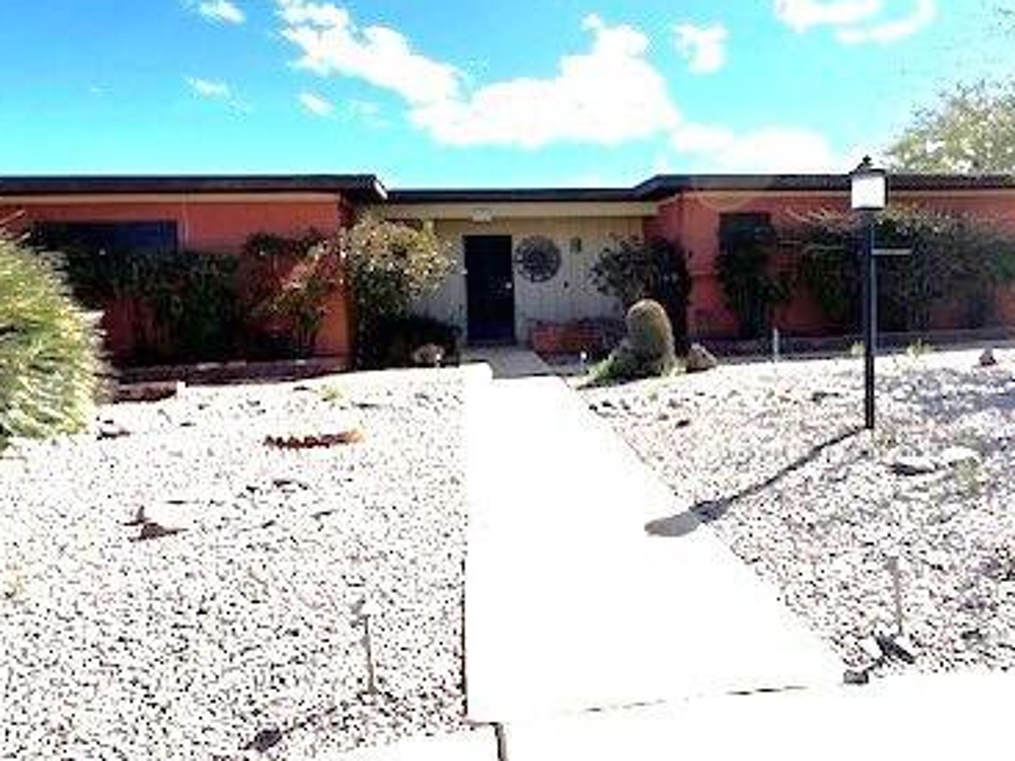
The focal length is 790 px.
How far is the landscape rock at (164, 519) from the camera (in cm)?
454.3
